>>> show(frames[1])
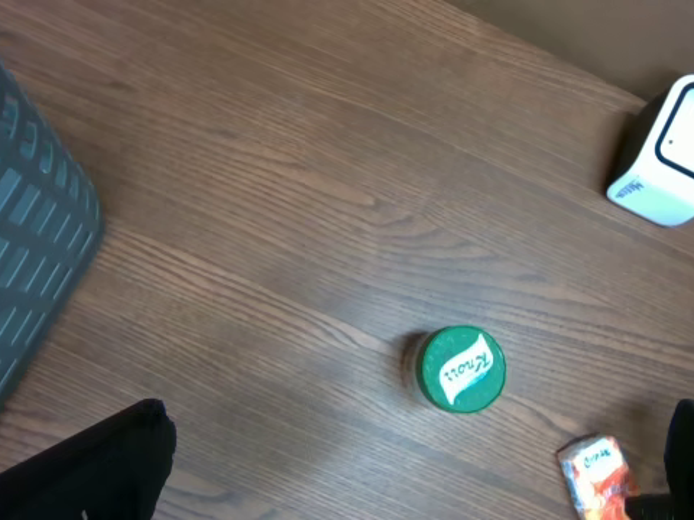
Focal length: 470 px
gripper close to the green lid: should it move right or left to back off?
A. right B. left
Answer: B
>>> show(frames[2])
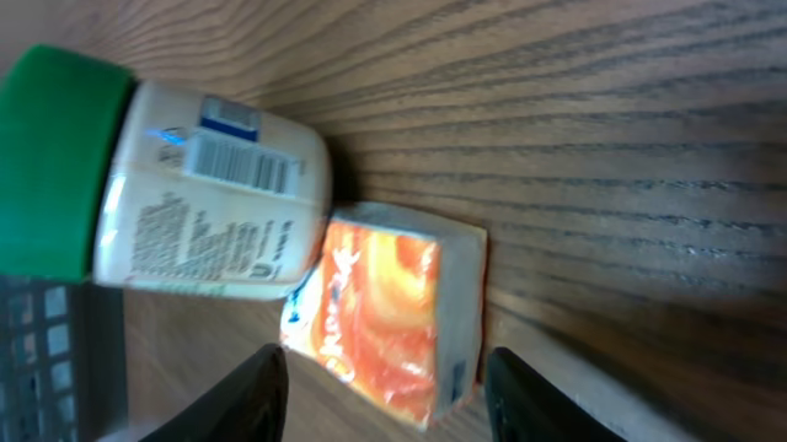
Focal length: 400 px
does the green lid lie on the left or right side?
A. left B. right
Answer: A
